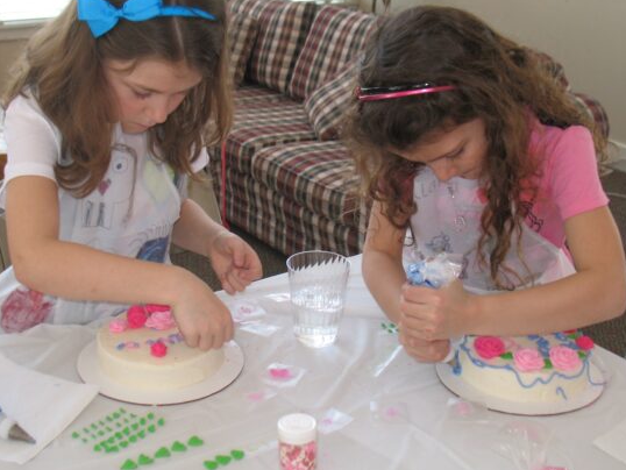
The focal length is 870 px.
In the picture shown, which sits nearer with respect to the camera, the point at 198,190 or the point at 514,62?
the point at 514,62

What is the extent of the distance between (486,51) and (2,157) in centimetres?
208

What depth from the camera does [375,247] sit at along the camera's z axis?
1481mm

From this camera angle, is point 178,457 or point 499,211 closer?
point 178,457

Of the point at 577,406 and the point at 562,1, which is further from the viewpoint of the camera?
the point at 562,1

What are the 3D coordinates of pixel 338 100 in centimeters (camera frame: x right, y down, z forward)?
(10, -53, 342)

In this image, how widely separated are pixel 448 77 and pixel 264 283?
1.67 ft

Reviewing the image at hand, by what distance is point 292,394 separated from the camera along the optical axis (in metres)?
1.19

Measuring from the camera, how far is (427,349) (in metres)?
1.21

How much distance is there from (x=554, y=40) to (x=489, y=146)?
3.63 metres

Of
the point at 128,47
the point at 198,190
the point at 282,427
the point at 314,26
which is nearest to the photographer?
the point at 282,427

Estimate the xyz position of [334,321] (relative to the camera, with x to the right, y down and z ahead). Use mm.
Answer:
(33, 133, 1341)

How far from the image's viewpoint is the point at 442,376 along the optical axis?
1.23 m

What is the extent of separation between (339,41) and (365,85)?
8.13ft

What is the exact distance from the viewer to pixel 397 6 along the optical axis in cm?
574

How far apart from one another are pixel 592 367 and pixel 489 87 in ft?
1.37

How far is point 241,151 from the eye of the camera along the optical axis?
343 centimetres

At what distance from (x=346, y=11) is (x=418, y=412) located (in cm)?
287

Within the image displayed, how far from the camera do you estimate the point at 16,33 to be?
4.90 m

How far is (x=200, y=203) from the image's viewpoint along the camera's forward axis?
2716 mm

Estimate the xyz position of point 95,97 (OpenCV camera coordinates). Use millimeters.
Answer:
(-320, -203, 1273)

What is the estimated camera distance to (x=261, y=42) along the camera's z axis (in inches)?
163

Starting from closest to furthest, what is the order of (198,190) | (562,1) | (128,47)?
(128,47)
(198,190)
(562,1)
